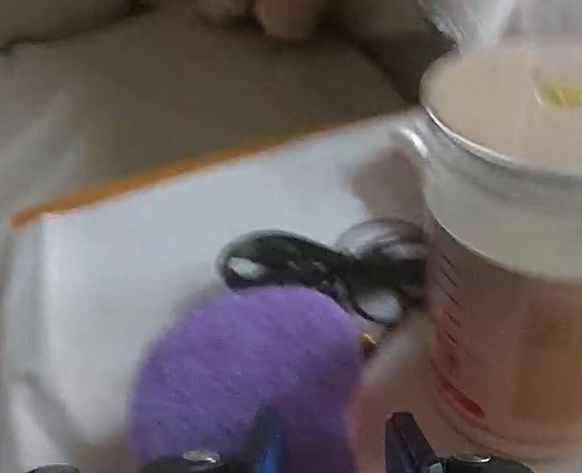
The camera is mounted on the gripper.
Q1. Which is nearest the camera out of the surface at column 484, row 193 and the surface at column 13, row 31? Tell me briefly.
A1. The surface at column 484, row 193.

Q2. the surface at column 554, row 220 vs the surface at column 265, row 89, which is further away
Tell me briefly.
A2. The surface at column 265, row 89 is the more distant one.

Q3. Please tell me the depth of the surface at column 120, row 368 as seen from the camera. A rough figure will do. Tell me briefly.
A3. It's about 0.24 meters away.

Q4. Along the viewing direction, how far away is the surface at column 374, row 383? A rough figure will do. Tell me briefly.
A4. It's about 0.22 meters away.

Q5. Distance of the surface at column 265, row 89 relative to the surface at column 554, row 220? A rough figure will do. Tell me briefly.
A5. Straight line: 0.46 meters.

